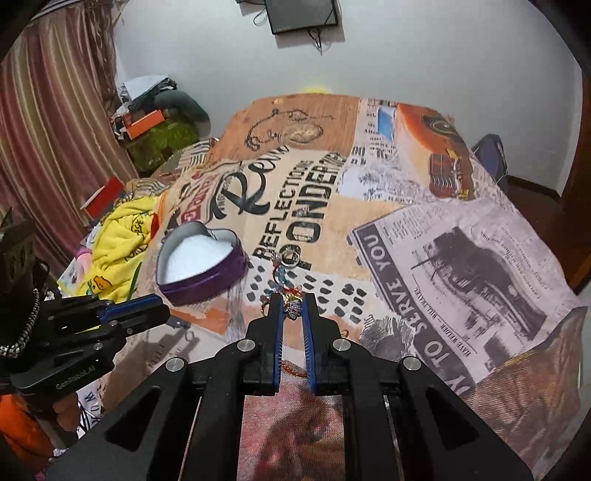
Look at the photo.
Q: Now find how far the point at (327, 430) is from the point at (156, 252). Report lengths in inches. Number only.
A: 13.6
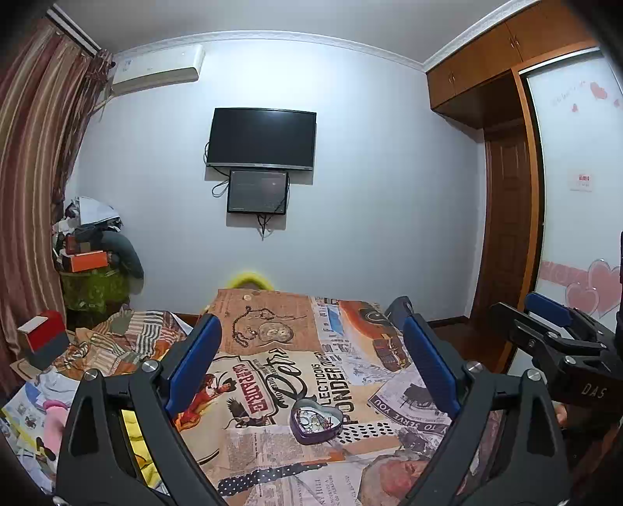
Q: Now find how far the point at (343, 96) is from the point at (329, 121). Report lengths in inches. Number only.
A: 10.5
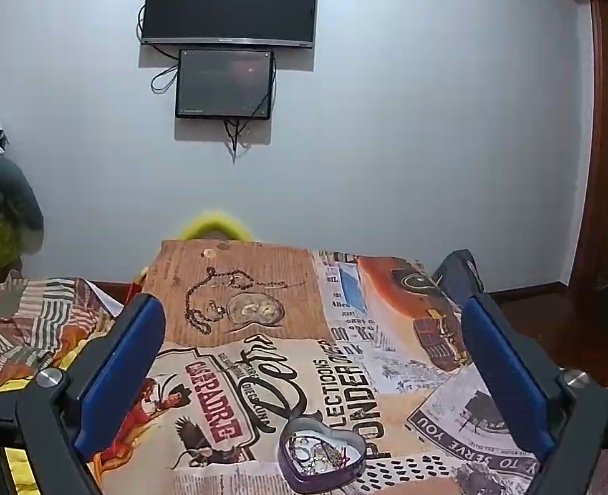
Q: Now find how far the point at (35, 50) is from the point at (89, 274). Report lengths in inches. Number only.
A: 44.3
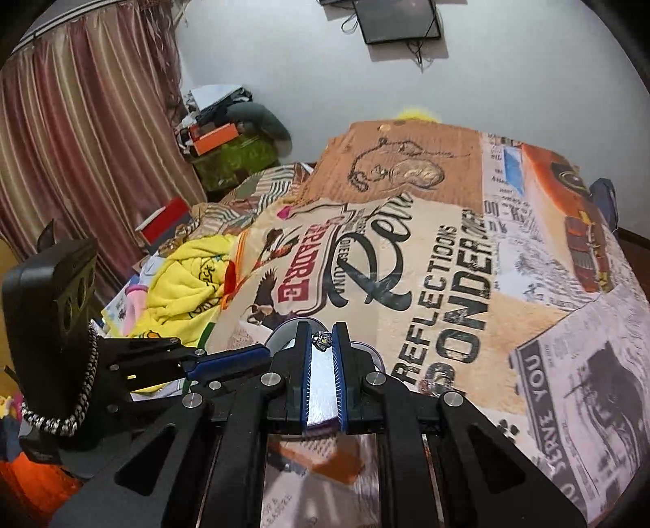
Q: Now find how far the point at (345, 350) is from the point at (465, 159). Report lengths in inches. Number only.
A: 23.9
